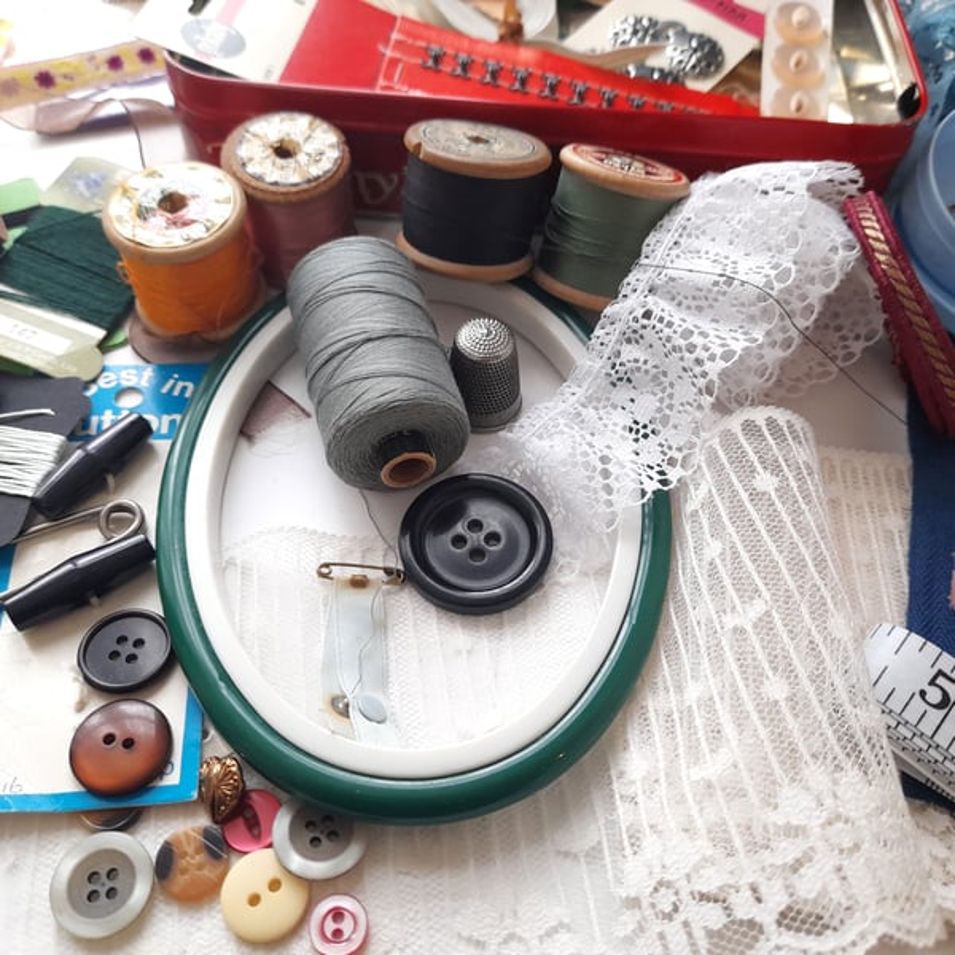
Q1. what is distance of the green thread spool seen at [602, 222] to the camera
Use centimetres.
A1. 37.0 centimetres

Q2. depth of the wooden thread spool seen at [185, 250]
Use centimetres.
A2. 35.8 centimetres

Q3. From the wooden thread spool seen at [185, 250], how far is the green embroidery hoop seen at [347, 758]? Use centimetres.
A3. 13.3 centimetres

